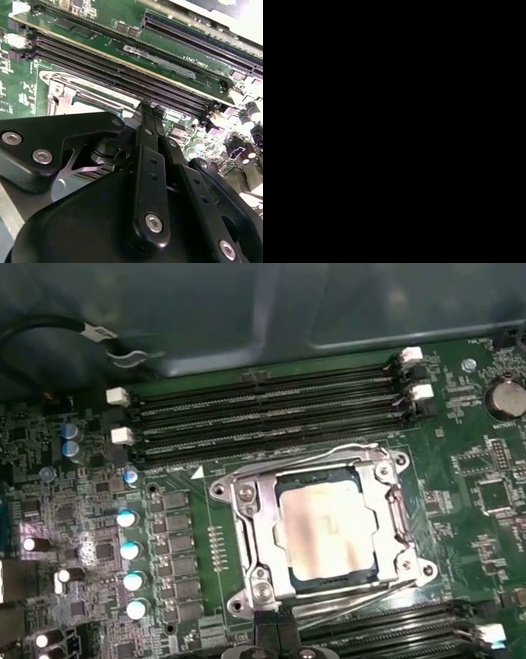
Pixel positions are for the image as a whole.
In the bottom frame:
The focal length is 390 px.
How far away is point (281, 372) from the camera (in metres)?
0.208

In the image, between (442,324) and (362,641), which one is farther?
(442,324)

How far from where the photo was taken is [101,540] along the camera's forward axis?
18.0 cm

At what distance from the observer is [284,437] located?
197 millimetres

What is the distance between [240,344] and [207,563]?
108 millimetres

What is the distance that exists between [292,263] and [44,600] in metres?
0.178

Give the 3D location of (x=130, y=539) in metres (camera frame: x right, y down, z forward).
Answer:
(-0.063, 0.037, 0.181)

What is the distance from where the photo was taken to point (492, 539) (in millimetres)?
196

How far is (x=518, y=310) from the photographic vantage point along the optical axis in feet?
0.683

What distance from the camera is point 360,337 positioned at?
0.203 metres

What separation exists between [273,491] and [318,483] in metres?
0.023

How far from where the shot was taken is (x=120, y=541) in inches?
7.12

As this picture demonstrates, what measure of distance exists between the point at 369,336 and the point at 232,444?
0.090 metres

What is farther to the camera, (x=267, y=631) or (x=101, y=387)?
(x=101, y=387)

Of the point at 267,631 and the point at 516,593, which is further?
the point at 516,593

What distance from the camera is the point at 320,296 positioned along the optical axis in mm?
165

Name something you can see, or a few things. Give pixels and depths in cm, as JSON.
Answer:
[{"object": "matte silver cpu", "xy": [326, 532], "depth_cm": 18.2}]

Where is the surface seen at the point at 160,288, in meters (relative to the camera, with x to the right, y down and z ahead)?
(-0.039, -0.064, 0.146)
